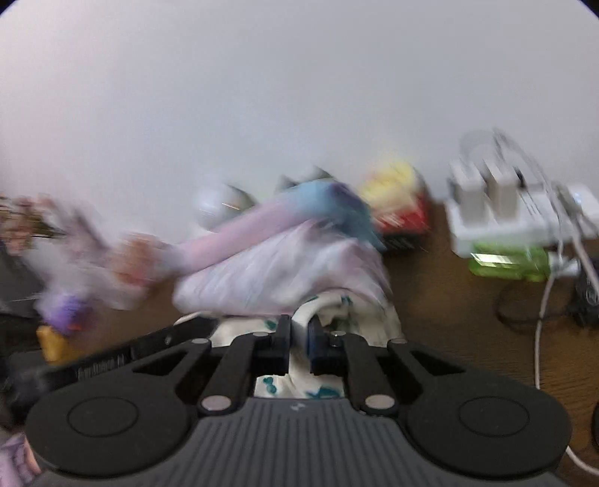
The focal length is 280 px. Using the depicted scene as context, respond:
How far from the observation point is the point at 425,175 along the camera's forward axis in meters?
0.353

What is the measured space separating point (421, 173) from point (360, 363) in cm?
34.6

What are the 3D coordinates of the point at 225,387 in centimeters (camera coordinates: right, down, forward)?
(-1.9, 3.3, 6.3)

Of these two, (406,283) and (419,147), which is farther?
(419,147)

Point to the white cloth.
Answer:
(329, 303)

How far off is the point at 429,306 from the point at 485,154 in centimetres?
21.9

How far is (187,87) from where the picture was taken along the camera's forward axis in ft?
1.176

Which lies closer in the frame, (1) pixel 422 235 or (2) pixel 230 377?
(2) pixel 230 377

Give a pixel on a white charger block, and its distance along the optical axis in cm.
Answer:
(498,217), 24.4 cm

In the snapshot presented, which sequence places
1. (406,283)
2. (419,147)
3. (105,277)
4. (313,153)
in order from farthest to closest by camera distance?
(105,277)
(313,153)
(419,147)
(406,283)

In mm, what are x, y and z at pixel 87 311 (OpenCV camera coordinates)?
(-664, 180, 674)

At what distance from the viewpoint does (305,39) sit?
0.270m

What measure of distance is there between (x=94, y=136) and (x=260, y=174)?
44.3cm

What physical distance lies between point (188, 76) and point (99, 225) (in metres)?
0.644

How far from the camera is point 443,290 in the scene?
10.20 inches

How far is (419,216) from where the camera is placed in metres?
0.307

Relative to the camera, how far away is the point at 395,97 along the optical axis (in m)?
0.292

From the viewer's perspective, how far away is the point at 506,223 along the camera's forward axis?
0.770 ft

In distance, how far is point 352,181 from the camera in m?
0.398
